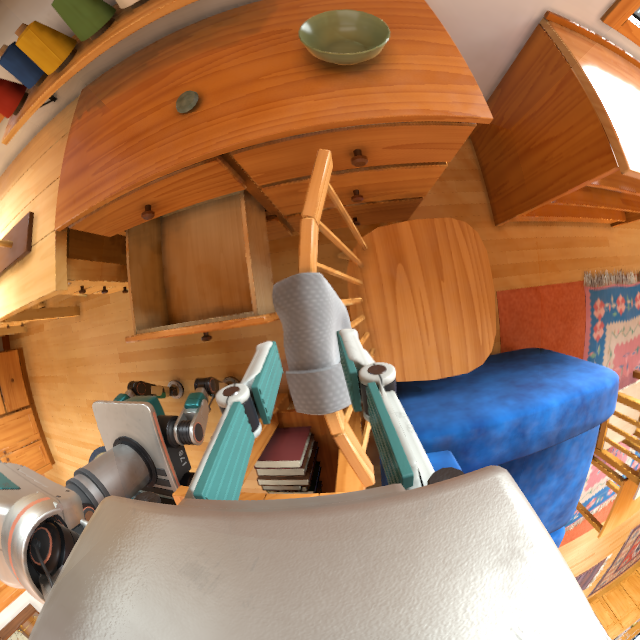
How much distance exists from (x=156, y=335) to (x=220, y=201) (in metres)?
0.449

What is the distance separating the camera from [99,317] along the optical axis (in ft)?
4.268

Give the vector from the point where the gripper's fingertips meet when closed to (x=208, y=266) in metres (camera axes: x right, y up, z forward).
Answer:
(-0.335, 0.191, 0.637)

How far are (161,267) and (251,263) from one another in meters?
0.417

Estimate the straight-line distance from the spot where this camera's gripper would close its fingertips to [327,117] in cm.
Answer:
38.1

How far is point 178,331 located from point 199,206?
0.428 m

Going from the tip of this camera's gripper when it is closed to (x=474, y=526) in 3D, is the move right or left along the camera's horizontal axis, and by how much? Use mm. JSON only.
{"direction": "right", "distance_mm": 33}

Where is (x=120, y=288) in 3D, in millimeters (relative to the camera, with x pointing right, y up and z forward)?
(-949, 150, 1102)

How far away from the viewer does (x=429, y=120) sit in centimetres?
34.8

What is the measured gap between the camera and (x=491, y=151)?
2.913ft

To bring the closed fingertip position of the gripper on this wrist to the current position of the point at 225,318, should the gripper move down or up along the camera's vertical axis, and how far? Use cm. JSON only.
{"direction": "up", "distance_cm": 3.1}

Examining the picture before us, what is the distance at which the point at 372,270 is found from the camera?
686 mm

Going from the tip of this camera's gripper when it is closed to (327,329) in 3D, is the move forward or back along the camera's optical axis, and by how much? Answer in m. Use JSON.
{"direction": "forward", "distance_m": 0.138}

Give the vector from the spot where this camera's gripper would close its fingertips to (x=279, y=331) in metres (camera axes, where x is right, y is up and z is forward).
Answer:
(-0.165, -0.022, 1.015)

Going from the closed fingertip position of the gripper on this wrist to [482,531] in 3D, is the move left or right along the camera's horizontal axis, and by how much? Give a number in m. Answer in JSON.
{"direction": "right", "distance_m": 0.034}

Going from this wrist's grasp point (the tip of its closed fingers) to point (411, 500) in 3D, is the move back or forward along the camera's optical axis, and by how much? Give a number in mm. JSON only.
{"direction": "back", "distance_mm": 128}

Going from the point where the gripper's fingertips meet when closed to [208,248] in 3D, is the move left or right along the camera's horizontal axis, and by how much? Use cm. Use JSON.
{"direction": "left", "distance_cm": 33.7}

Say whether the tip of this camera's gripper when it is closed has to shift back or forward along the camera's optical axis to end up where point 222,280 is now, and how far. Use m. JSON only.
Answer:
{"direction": "forward", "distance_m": 0.635}

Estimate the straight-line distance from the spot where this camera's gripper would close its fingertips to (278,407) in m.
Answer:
0.937

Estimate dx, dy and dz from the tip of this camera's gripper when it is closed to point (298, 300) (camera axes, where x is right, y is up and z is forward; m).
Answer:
(-0.016, 0.048, 0.125)
